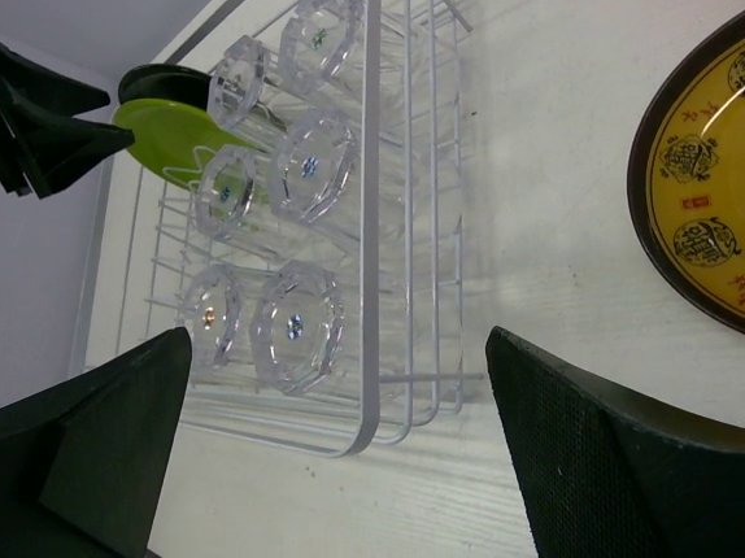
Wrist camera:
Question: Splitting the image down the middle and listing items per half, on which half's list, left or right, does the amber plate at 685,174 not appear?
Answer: left

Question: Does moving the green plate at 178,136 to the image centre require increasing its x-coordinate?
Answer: yes

